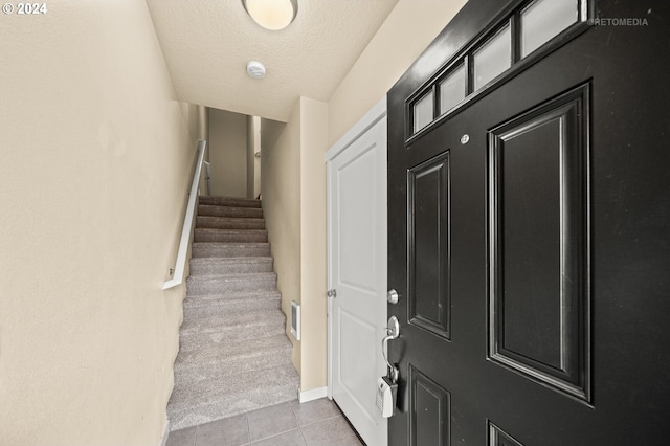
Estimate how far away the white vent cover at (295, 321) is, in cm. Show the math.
Edges: (295, 301), (295, 339)
True size: about 32.1 cm
Size in pixels = 339 - 301 = 38 px
Focal length: about 250 px
Distance = focal length * true size / size in pixels = 250 * 32.1 / 38 = 211.2 cm
